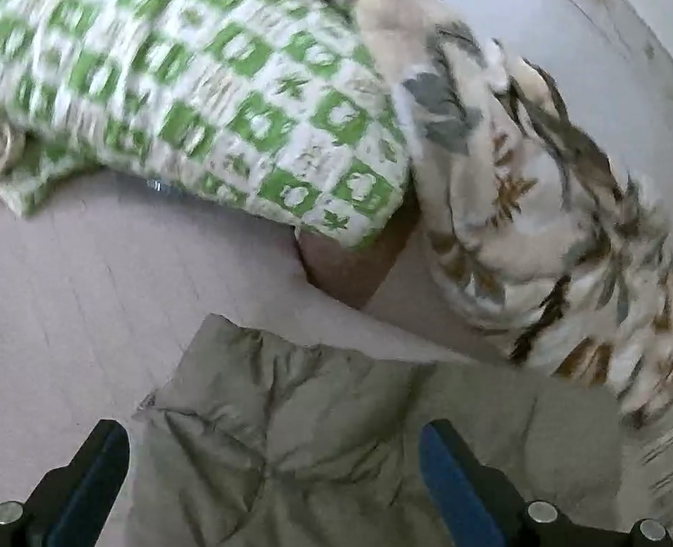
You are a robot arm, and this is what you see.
(1) does the surface at (111,33) sit closer to the lens than the surface at (343,21) does
[A] No [B] Yes
Solution: B
(2) Report the depth value at the surface at (66,356).
[A] 14.3 centimeters [B] 7.7 centimeters [C] 49.8 centimeters [D] 26.7 centimeters
Solution: D
(3) Camera-to-surface at (353,168) range?
[A] 36.0 centimeters [B] 16.8 centimeters [C] 7.9 centimeters [D] 3.7 centimeters
Solution: A
